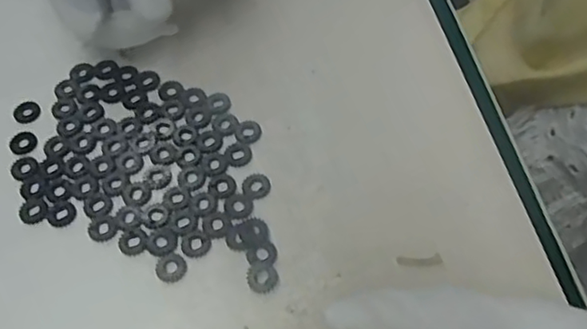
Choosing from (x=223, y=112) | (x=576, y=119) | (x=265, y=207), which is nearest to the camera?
(x=265, y=207)

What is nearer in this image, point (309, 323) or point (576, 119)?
point (309, 323)

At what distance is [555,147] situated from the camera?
295 millimetres

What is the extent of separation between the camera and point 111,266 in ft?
0.718

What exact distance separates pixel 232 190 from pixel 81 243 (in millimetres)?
58

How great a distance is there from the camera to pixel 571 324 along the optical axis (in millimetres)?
170

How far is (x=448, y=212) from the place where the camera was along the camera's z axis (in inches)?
8.85

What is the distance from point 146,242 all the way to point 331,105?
9.1 centimetres

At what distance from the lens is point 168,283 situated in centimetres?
21.5

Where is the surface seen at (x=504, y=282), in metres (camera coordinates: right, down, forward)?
(0.070, 0.039, 0.209)

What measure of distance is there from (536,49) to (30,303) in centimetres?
25.6

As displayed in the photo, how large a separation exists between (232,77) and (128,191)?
6.7 centimetres

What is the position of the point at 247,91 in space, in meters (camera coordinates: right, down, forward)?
(-0.019, -0.031, 0.260)

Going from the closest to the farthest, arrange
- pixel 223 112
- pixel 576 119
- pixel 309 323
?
pixel 309 323
pixel 223 112
pixel 576 119

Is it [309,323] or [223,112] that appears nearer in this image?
[309,323]

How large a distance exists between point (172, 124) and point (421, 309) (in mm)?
128

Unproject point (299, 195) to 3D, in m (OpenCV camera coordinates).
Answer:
(0.002, 0.011, 0.231)

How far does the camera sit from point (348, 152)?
0.784 feet

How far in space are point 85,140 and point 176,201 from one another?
4.9 cm

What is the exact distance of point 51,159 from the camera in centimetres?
24.3

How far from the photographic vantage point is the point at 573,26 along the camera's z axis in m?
0.270

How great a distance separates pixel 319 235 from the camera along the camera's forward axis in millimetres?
222

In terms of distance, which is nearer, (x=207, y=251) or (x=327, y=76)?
(x=207, y=251)
